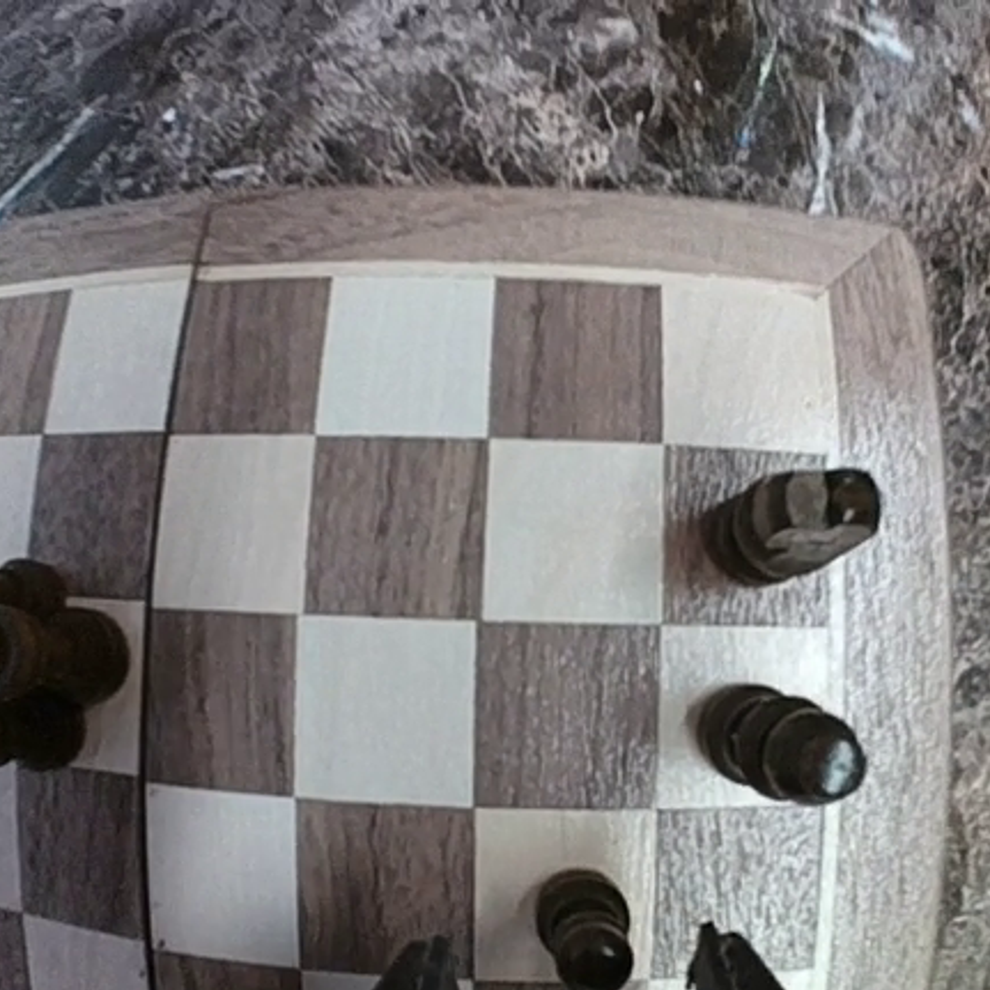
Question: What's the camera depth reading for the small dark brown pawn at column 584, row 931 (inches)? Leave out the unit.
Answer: 4

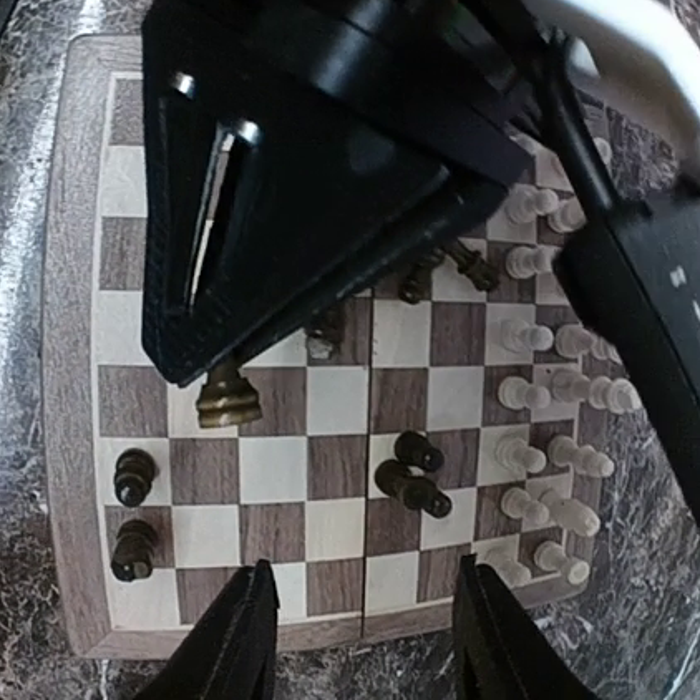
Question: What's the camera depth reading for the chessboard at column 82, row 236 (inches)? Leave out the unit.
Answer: 8

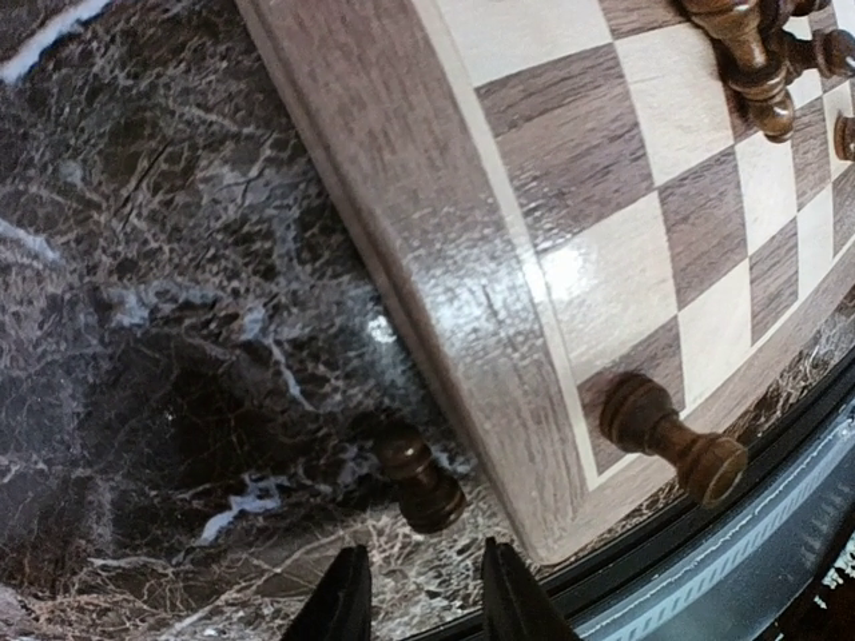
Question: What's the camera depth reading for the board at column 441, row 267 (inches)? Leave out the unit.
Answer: 3

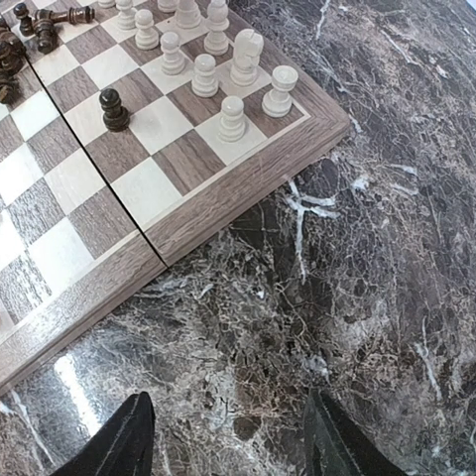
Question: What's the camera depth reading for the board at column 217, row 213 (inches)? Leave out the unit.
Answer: 7

